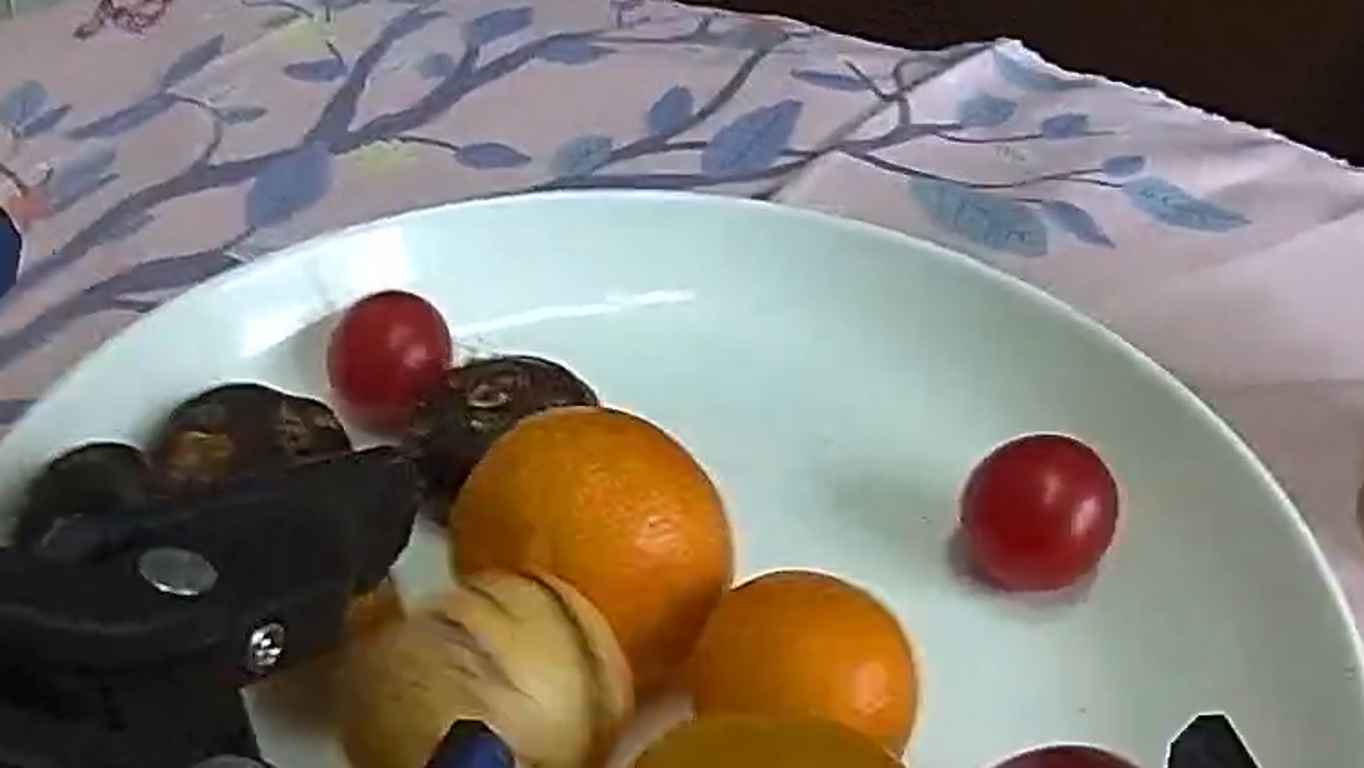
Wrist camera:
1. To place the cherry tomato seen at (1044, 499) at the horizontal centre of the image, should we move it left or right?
left
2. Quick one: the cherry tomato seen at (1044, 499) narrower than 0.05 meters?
Yes.
